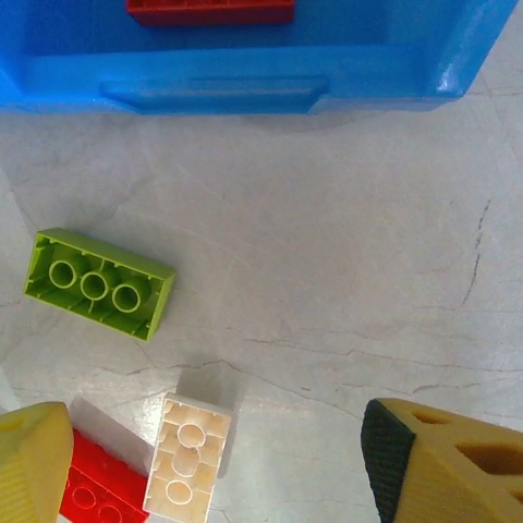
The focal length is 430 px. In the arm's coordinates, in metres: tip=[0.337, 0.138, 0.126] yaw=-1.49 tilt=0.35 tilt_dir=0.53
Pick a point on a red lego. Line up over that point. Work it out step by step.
Red lego: at (105, 493)
Going straight down, the gripper lands at: (253, 301)
Error right in the image ≈ -0.074 m
Error up in the image ≈ -0.099 m
Image right, in the arm's axes = (cos(yaw), sin(yaw)) = (cos(-1.49), sin(-1.49)) = (0.081, -0.997)
Image up, in the arm's axes = (-sin(yaw), cos(yaw)) = (0.997, 0.081)
Move = error right · image right + error up · image up = -0.074 · (0.081, -0.997) + (-0.099) · (0.997, 0.081) = (-0.105, 0.066) m
New position = tip + move = (0.337, 0.138) + (-0.105, 0.066) = (0.232, 0.204) m
Distance to move = √((-0.105)² + 0.066²) = 0.124 m
Lined up before the move (within 0.02 m)? 0.124 ≥ 0.02, so no
